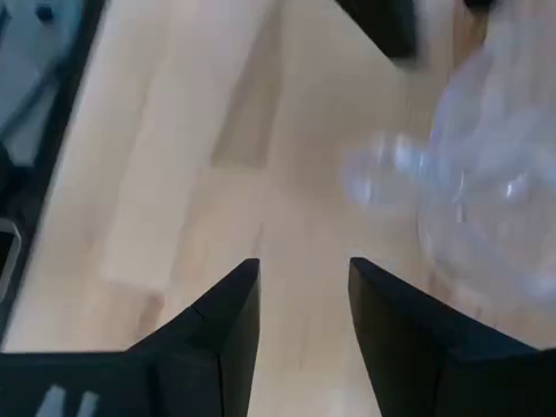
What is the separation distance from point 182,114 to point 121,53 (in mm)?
67

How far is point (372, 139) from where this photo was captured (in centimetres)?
17.7

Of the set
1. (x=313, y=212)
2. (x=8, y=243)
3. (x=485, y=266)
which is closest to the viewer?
(x=485, y=266)

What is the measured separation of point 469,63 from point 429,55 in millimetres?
18

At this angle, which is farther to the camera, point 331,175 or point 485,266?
point 331,175

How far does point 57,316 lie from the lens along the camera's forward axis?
0.663 ft

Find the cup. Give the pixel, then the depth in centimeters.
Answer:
(509, 203), 15.5 centimeters

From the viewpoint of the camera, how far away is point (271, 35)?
0.205 meters

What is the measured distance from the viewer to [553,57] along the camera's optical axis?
0.163 m

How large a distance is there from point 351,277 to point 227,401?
51 millimetres

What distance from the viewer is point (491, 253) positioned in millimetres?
153

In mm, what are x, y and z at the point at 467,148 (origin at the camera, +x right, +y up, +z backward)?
(83, 26, -164)

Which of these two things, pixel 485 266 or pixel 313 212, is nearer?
pixel 485 266

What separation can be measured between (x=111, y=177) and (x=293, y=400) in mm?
152

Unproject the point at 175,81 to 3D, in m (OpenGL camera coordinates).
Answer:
(-0.060, 0.074, -0.216)

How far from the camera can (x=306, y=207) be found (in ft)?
0.584

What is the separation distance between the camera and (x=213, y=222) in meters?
0.189

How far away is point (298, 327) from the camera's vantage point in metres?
0.167
